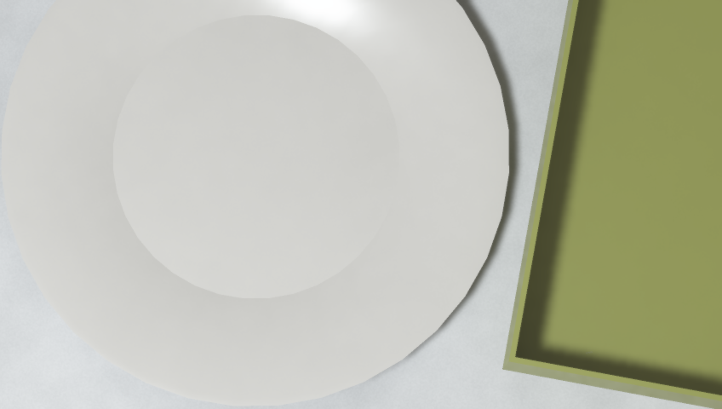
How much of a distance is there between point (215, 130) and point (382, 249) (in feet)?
0.268

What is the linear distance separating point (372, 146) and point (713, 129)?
0.136m

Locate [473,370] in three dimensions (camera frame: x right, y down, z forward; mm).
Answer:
(45, 65, 1002)

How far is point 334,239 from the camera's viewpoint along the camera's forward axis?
3.297 feet

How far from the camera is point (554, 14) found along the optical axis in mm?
1022

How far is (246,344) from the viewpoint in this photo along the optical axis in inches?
39.07

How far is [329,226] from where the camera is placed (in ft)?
3.299

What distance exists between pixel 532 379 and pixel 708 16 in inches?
6.38

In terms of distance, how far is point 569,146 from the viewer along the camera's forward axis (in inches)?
39.81

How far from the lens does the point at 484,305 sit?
3.299 feet

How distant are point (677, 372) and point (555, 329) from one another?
0.051 m

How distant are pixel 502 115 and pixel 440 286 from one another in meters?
0.072

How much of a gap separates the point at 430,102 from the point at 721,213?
0.124 metres

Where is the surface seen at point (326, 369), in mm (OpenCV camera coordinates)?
(-13, 64, 989)

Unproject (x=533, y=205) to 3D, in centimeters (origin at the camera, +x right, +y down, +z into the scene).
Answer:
(6.8, 0.1, 99.5)

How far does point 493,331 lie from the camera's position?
1.004 meters

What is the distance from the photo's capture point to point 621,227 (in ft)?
3.304

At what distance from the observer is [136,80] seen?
1.013 metres
